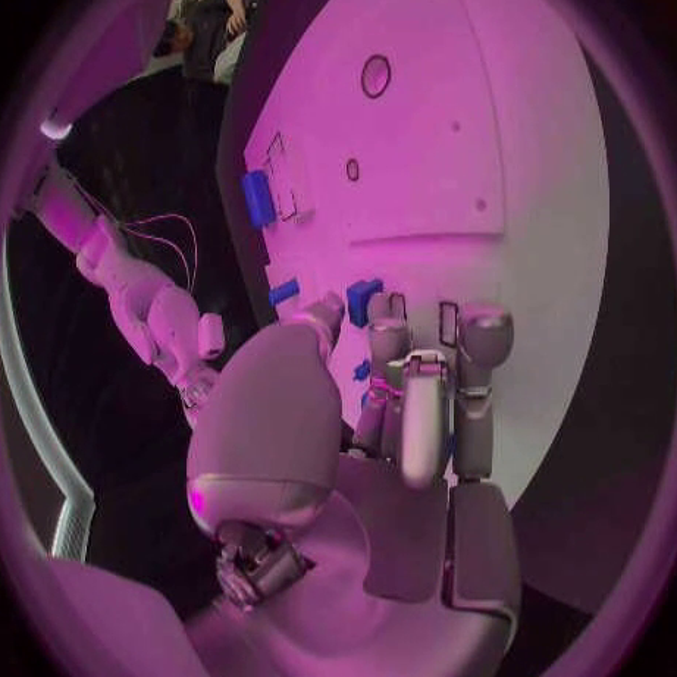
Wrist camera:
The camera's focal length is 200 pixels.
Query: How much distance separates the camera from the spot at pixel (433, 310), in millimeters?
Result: 112 millimeters.
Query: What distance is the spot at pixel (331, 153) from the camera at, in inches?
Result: 5.0 inches.
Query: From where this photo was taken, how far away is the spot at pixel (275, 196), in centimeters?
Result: 22.0 centimeters.
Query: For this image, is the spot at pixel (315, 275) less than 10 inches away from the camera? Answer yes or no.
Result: Yes.
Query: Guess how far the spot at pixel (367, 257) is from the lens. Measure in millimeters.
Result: 145 millimeters.
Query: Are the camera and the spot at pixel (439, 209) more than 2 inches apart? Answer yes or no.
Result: Yes.
